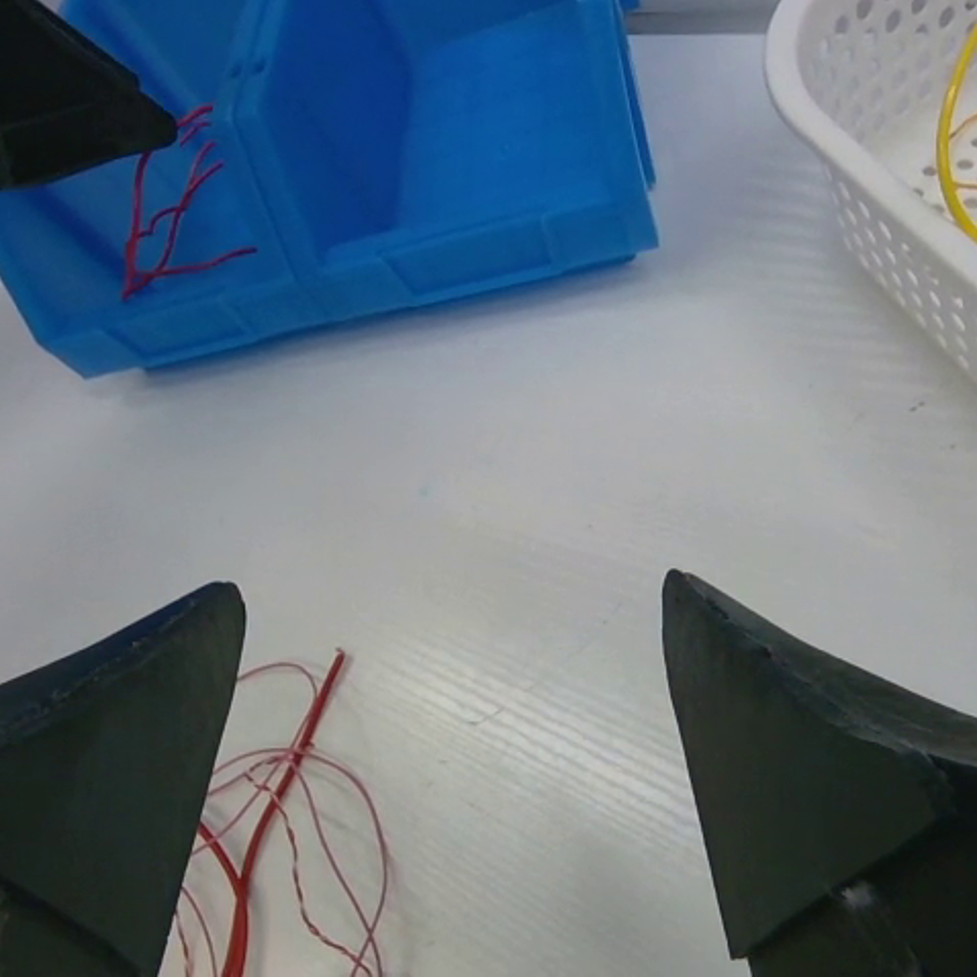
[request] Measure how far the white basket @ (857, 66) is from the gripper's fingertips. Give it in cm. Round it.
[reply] 27 cm, roughly.
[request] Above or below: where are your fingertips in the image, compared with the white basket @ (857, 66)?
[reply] The fingertips appear below the white basket @ (857, 66) in the image.
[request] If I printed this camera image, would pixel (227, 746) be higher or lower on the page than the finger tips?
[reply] In the camera image, pixel (227, 746) appears lower than the finger tips.
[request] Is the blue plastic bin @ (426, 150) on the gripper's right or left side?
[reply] Left for the blue plastic bin @ (426, 150).
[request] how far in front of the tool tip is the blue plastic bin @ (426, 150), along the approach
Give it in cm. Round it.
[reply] About 35 cm along the axis.
